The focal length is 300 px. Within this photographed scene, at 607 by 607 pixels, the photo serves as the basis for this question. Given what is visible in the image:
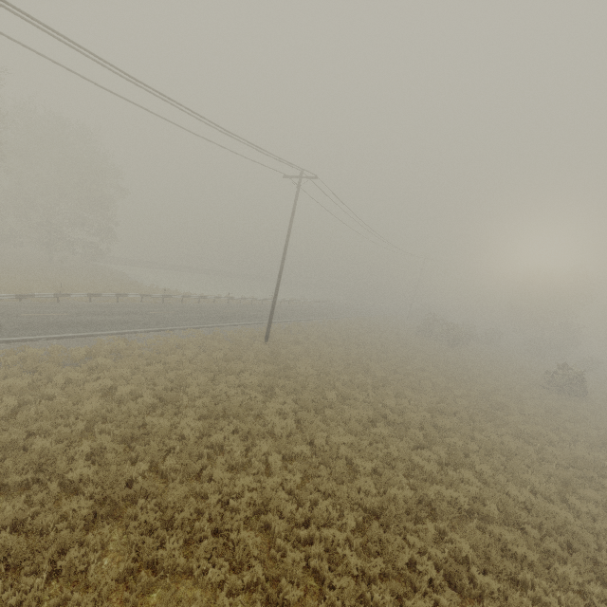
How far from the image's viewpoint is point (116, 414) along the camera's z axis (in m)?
10.2

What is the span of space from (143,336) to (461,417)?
18645 millimetres

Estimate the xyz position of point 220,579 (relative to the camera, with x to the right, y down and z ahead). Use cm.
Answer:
(-157, 522, 575)

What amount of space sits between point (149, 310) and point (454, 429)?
2198cm

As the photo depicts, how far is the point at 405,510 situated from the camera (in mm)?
8492

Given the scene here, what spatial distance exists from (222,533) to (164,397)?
6331 mm

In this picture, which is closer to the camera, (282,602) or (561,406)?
(282,602)

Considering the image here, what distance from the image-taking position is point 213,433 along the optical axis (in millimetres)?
10219

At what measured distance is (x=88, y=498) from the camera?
6.47 metres

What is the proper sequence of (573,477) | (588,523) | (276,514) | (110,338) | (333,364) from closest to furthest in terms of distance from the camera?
(276,514) < (588,523) < (573,477) < (110,338) < (333,364)

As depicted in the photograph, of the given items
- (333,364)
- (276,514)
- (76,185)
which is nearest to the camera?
(276,514)

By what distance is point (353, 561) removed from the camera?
21.1ft

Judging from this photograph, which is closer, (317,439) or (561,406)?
(317,439)

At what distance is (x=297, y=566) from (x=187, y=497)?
10.6 ft

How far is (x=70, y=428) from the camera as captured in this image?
30.2ft

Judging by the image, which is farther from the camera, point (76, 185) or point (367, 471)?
point (76, 185)

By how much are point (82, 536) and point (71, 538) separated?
0.52 metres

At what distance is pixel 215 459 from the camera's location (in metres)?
9.26

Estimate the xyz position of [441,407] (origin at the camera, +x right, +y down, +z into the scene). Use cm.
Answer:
(762, 574, 1677)
